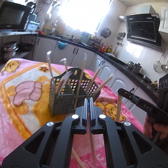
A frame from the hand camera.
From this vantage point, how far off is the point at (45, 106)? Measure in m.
0.278 metres
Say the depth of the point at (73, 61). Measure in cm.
159.9 centimetres
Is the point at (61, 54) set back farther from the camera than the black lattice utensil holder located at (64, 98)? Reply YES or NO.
YES
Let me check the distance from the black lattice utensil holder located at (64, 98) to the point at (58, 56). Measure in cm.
145.2 centimetres
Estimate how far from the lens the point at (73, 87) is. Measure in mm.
319 millimetres
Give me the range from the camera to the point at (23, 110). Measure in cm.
21.3 centimetres
